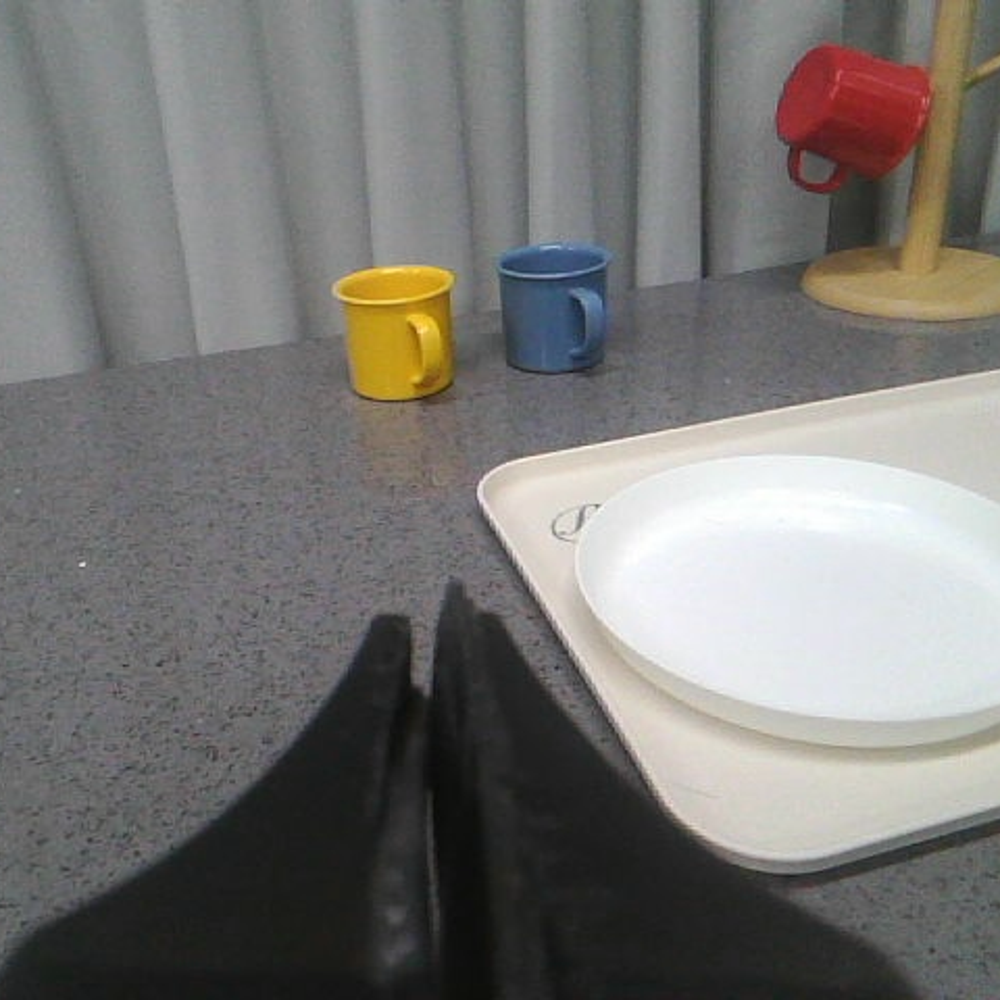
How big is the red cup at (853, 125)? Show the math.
True span ≈ 9.0 cm
Opposite edges: (780, 105), (915, 142)
Span in pixels = √((915 − 780)² + (142 − 105)²) = 140 px
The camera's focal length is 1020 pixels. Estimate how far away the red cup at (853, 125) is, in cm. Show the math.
Distance = focal length × true span ÷ span in pixels = 1020 × 9.0 ÷ 140 = 65.6 cm
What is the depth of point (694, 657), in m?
0.38
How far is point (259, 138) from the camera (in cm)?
70.2
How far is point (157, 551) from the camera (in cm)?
49.4
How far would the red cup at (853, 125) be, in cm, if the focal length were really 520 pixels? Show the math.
Distance = focal length × true span ÷ span in pixels = 520 × 9.0 ÷ 140 = 33.4 cm
